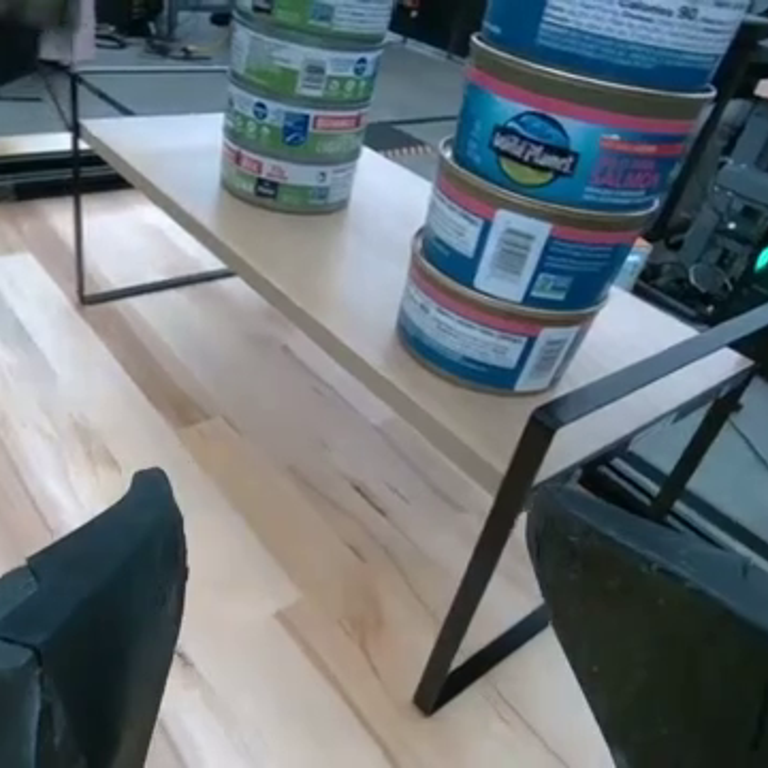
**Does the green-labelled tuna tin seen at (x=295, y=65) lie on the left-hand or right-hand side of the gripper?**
Left.

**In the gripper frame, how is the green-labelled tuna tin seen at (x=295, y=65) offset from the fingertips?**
Left 16 millimetres, up 89 millimetres, forward 300 millimetres.

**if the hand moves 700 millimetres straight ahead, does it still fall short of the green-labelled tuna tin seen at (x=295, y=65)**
No.

